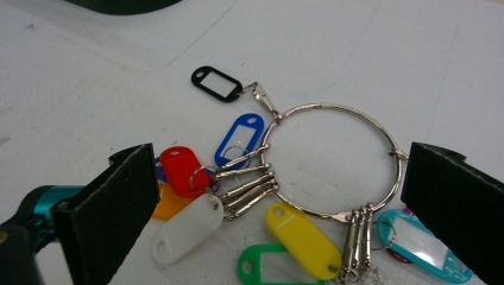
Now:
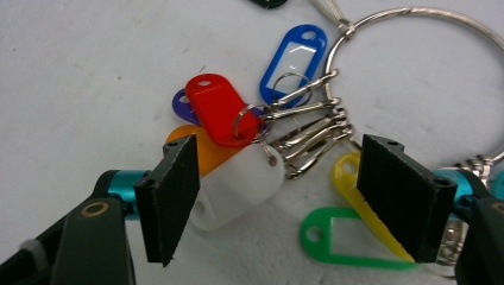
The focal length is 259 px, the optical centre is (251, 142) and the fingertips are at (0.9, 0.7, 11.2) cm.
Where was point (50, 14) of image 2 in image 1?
[66, 103]
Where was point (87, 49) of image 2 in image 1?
[90, 127]
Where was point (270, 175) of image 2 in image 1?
[213, 217]
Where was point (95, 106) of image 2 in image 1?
[89, 169]
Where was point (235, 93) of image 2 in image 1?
[196, 159]
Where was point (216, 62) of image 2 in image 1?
[185, 138]
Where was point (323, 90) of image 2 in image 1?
[259, 158]
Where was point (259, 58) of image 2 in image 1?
[216, 136]
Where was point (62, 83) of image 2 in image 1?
[66, 152]
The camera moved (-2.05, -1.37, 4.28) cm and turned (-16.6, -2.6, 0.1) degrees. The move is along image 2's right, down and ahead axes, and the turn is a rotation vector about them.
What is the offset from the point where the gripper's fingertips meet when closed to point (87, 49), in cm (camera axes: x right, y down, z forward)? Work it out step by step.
Match in image 1: (90, 127)
Lens distortion: small, but the point shifts too little to triangulate reliably
Depth ≈ 14.2 cm
Right of the camera = (x − centre x) × depth / focal length = (87 − 251) × 14.2 / 259 = -9.0 cm
Down from the camera = (y − centre y) × depth / focal length = (49 − 142) × 14.2 / 259 = -5.1 cm
Offset = (right, down, depth) − fingertips = (-9.0, -5.1, 14.2) − (0.9, 0.7, 11.2) = (-9.9, -5.8, 3.0) cm
Between the fingers? no
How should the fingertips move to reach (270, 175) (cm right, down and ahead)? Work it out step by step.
Match in image 1: (213, 217)
Lens distortion: small
Corrected for the turn = (213, 217) rotated by (16.6, 2.6, -0.1) degrees = (226, 140)
Shift in x = 226 − 270 = -44 px
Pixels from centre = 226 − 251 = -25 px
Depth = (focal length × move right − pixels from centre × move ahead) / shift = (259 × (-2.05) − (-25) × 4.28) / (-44) = (-530.95 − (-107)) / (-44) = -423.95 / (-44) = 9.6 cm
Right of the camera = (x − centre x) × depth / focal length = (270 − 251) × 9.6 / 259 = 0.7 cm
Down from the camera = (y − centre y) × depth / focal length = (175 − 142) × 9.6 / 259 = 1.2 cm
Offset = (right, down, depth) − fingertips = (0.7, 1.2, 9.6) − (0.9, 0.7, 11.2) = (-0.2, 0.5, -1.6) cm
Between the fingers? yes
